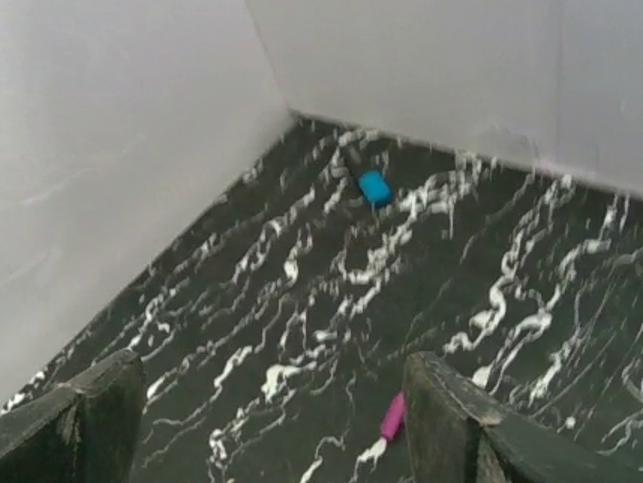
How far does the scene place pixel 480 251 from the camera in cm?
65.1

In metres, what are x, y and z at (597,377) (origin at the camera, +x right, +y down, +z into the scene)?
(0.222, 0.109, 0.521)

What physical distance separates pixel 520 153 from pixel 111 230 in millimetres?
481

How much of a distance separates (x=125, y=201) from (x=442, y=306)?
407mm

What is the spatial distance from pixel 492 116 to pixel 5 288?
56.2 centimetres

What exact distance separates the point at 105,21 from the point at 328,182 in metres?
0.30

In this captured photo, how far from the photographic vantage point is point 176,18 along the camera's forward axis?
772mm

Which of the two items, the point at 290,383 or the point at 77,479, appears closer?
the point at 77,479

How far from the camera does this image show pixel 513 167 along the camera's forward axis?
28.40 inches

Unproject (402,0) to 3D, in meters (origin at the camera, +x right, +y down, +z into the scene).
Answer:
(0.083, -0.248, 0.693)

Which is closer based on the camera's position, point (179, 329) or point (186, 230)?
point (179, 329)

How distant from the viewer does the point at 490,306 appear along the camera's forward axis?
1.966ft

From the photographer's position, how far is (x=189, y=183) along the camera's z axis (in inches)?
33.19

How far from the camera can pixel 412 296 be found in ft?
2.08

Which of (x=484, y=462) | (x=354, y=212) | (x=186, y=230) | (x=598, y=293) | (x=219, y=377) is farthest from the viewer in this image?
(x=186, y=230)

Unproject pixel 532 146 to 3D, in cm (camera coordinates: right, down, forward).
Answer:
(22.4, -10.0, 70.3)

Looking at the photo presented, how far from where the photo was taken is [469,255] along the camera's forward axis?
650 millimetres

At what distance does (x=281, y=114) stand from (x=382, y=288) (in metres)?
0.38

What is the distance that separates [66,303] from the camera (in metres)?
0.75

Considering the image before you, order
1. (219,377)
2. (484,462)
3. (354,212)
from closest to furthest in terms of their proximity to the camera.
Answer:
(484,462) < (219,377) < (354,212)

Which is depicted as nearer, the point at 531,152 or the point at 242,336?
the point at 242,336

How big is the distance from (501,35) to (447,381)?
592mm

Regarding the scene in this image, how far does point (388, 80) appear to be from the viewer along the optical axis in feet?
2.56
